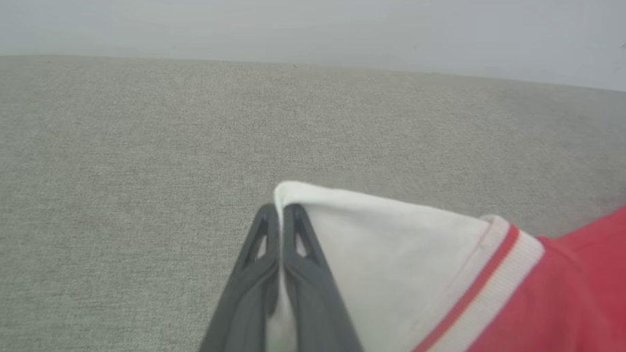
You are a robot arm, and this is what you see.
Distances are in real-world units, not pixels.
Input: Based on this photo, what's the distance between point (x=344, y=65) and point (x=599, y=174)?
Output: 0.404 metres.
Input: Measure point (x=204, y=125) to point (x=82, y=93), straight line.
Output: 0.128 metres.
Input: please estimate depth for point (x=82, y=93)
Output: 0.298 metres.
Input: Could you work out the distance between point (x=251, y=47) and point (x=577, y=211)?
Output: 0.485 metres.
Input: So which is further, point (x=251, y=47) or point (x=577, y=211)?
Output: Point (x=251, y=47).
